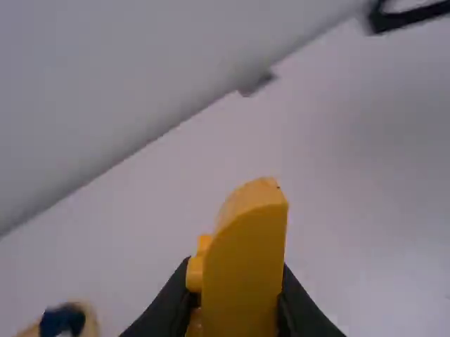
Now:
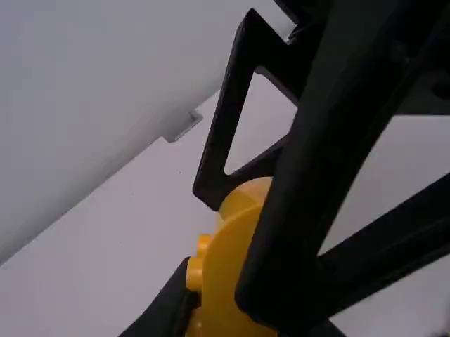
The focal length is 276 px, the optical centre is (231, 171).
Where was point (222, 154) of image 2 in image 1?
moved
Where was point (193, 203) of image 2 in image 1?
[261, 159]
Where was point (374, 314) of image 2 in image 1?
[424, 271]
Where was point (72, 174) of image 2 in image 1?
[148, 119]
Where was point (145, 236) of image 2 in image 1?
[215, 182]
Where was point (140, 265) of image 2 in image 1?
[211, 205]
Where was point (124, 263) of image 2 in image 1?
[196, 202]
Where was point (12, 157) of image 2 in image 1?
[105, 98]
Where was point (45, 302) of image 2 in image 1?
[128, 225]
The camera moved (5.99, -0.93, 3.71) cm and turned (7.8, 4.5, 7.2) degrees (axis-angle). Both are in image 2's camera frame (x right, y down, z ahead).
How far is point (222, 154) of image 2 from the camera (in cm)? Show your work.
In image 1: it moved, so can't triangulate
Depth by eye ≈ 11.6 cm
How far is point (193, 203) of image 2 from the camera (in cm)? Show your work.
In image 1: (261, 159)
Lens distortion: small
With the camera's turn undone = (261, 159) rotated by (-7.8, -4.5, -7.2) degrees = (240, 194)
Disparity in x = 240 − 193 = 47 px
Pixels from centre = 240 − 231 = 9 px
Depth = (focal length × move right − pixels from centre × move ahead) / disparity = (276 × 5.99 − 9 × 3.71) / 47 = (1653.24 − 33.39) / 47 = 1619.85 / 47 = 34.5 cm
